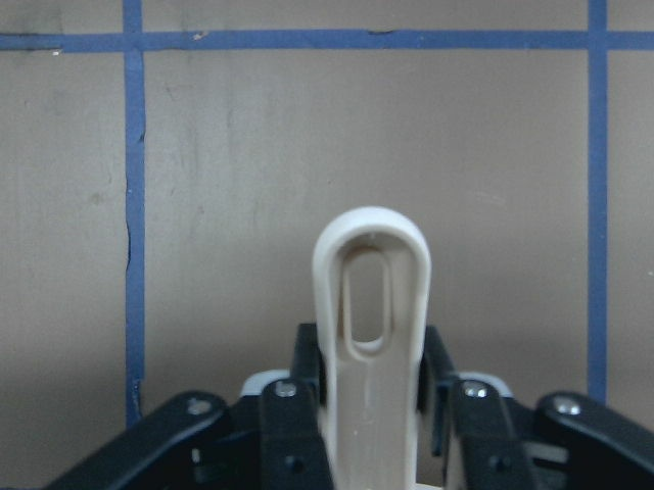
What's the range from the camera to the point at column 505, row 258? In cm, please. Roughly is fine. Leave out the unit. 24
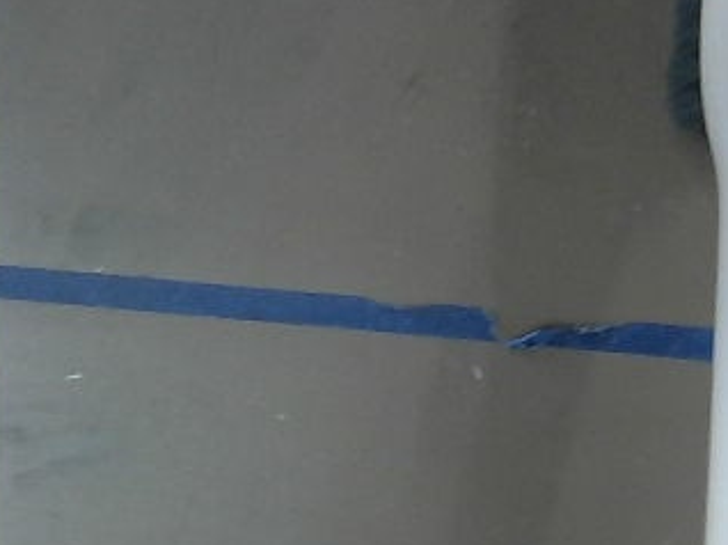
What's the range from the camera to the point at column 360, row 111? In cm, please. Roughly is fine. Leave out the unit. 30
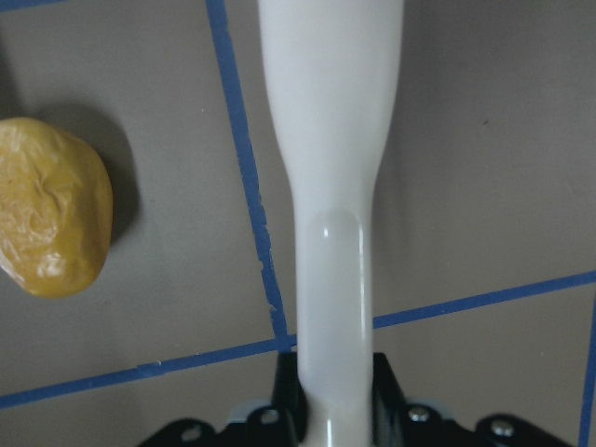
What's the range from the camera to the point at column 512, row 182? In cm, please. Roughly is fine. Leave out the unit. 29
